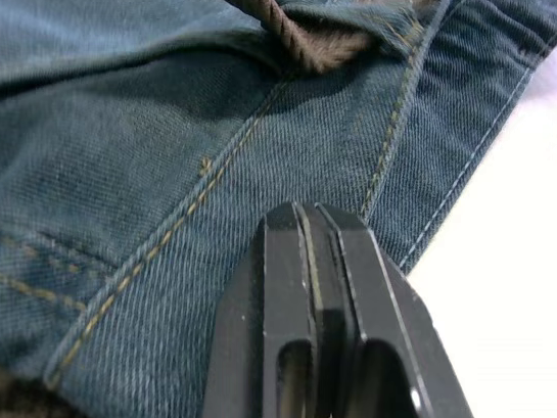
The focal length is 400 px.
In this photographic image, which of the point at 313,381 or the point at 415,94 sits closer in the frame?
the point at 313,381

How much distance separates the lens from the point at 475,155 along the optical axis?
4.66 inches

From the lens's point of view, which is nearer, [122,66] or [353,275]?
[353,275]

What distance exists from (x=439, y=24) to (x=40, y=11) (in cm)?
12.8

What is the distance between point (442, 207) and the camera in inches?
4.21

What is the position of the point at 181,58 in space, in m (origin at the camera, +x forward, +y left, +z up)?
(0.117, 0.028, 0.044)

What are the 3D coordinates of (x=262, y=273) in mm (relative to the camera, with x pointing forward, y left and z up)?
(65, 3, -10)

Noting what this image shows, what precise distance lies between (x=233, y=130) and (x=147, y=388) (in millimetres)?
68

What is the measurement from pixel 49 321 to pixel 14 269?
0.01 m

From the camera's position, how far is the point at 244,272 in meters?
0.07

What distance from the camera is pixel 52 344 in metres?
0.07

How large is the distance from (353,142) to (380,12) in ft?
0.15

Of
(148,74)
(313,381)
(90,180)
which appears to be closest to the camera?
(313,381)

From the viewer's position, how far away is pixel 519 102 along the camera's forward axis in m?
0.14

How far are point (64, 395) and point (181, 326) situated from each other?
22mm

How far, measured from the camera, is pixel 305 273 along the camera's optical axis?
64 mm

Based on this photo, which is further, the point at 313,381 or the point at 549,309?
the point at 549,309

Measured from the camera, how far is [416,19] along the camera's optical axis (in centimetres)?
13.0

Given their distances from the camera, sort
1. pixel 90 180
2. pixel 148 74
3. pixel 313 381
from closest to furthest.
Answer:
pixel 313 381 → pixel 90 180 → pixel 148 74

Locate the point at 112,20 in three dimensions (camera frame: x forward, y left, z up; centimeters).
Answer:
(12.5, 5.2, 5.8)

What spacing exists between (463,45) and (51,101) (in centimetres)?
12.9

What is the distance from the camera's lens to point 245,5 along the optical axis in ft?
0.36

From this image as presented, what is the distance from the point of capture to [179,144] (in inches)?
4.10
